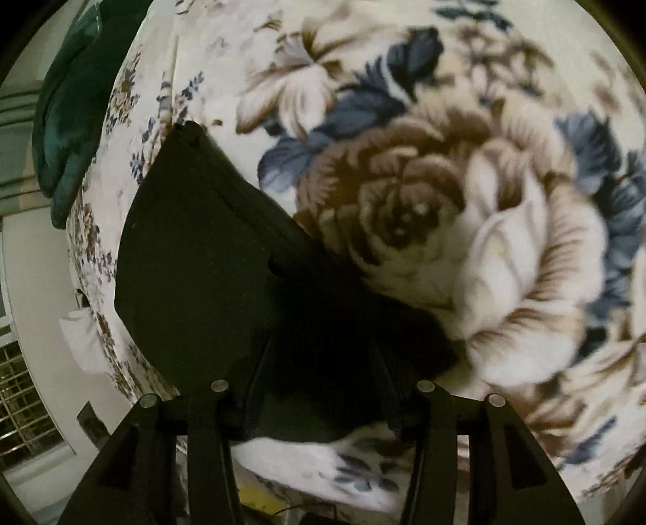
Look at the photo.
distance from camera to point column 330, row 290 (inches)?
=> About 6.0 inches from the camera.
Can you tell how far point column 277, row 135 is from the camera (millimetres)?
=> I'd say 155 millimetres.
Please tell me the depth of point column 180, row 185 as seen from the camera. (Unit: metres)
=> Close to 0.187 metres.
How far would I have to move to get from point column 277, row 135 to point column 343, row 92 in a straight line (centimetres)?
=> Estimated: 5.6 centimetres.
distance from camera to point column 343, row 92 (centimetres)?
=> Close to 12.6 centimetres.
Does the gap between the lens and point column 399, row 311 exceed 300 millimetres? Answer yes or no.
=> No
